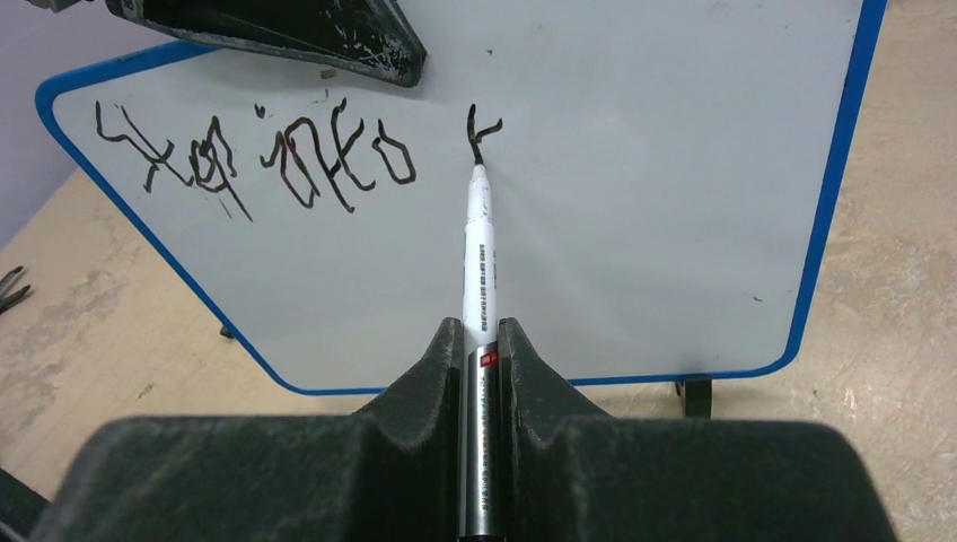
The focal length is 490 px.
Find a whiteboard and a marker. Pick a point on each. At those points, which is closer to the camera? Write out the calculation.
Whiteboard: pixel (676, 106), depth ~ 15.9 cm
Marker: pixel (480, 409), depth ~ 10.8 cm
Compare the depths: 10.8 < 15.9
Closer to the camera: marker
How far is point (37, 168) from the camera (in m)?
0.59
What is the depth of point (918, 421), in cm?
23.7
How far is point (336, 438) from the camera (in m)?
0.04
